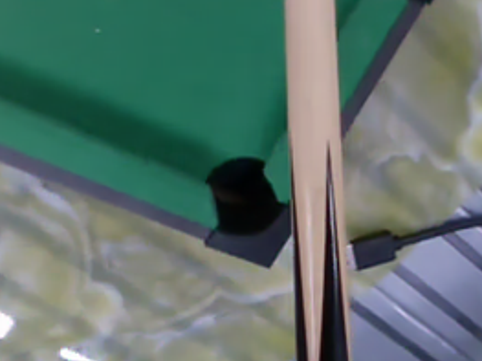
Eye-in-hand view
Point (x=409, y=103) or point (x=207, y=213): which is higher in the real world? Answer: Point (x=207, y=213)
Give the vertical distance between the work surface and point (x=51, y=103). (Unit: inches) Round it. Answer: 2 inches
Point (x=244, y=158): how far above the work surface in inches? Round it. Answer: 2 inches
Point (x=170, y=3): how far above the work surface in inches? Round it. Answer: 2 inches
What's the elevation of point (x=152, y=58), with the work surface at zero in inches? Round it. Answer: 2 inches
